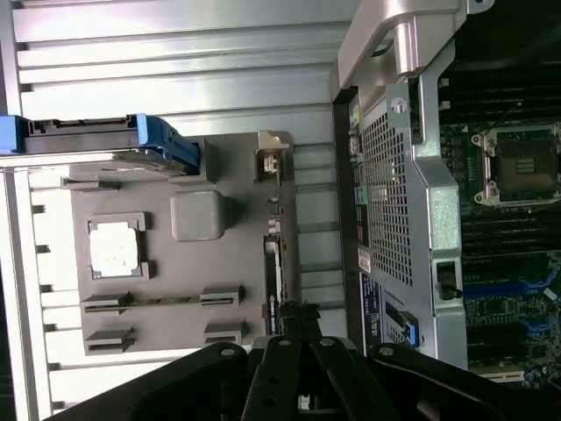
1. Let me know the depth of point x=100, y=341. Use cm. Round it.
31
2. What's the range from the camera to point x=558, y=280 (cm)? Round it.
33
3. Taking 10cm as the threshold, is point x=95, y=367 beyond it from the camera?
yes
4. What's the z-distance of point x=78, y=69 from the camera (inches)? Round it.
13
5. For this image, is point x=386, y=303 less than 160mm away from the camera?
no
